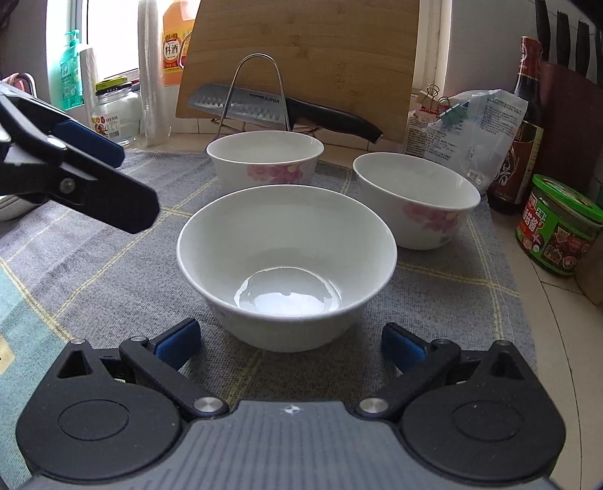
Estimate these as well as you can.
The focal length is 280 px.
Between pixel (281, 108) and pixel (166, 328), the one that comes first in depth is pixel (166, 328).
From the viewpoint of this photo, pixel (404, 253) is 22 centimeters away.
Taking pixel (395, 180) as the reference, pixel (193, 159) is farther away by 12 centimeters.
